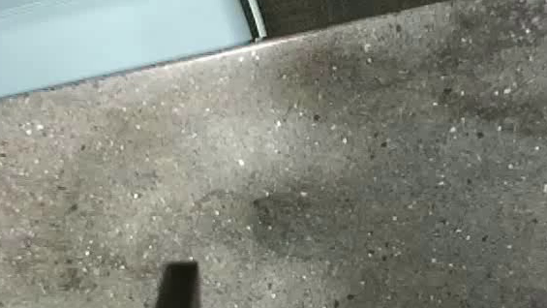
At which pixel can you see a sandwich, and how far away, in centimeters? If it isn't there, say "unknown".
unknown
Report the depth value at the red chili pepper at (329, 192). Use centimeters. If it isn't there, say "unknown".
unknown
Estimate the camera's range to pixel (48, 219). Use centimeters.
~39.3 centimeters
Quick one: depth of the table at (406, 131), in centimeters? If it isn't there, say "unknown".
~37.7 centimeters
